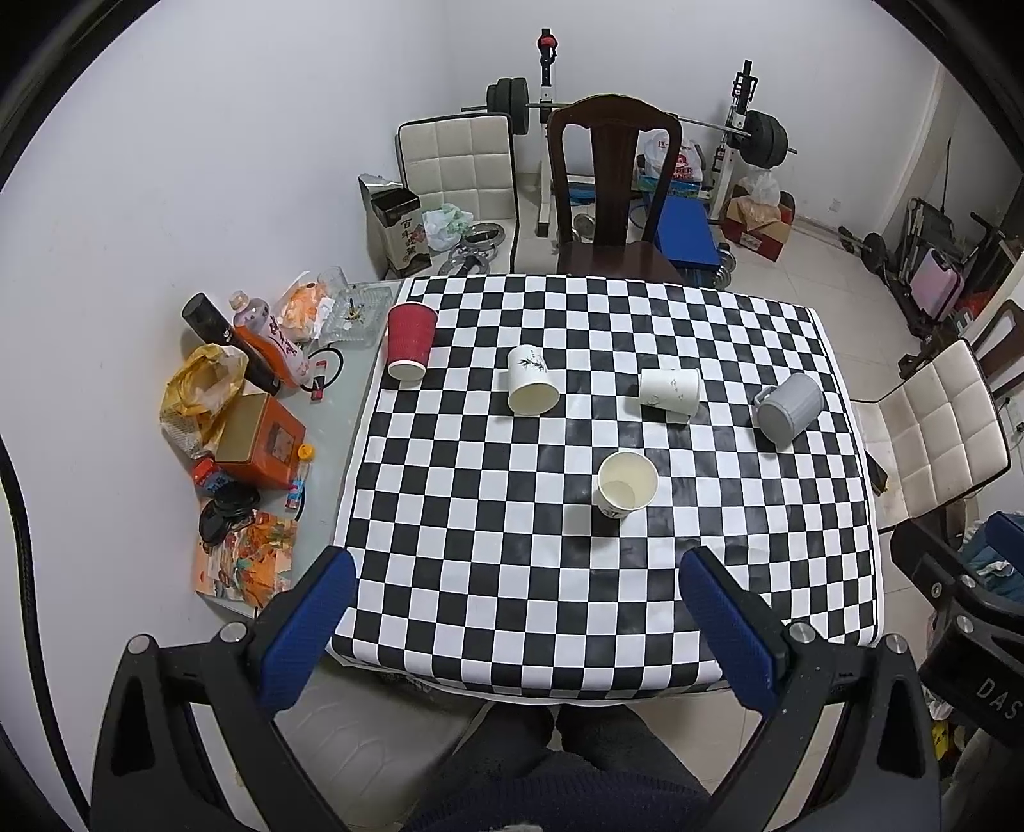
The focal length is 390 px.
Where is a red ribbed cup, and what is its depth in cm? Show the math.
Position in the image: (411, 342)
Edge pixels: (386, 338), (431, 347)
Apparent size = √((431 − 386)² + (347 − 338)²) = 46 px
Physical size ≈ 7.8 cm
Distance = focal length × physical size ÷ apparent size = 390 × 7.8 ÷ 46 = 66.1 cm
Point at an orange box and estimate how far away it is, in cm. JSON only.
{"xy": [260, 439], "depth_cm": 50.3}
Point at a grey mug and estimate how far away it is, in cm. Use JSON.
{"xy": [789, 409], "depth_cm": 50.1}
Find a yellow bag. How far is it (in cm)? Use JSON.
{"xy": [199, 384], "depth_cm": 49.0}
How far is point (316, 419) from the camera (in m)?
0.643
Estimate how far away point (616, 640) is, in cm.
45.4
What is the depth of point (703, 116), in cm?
156.9
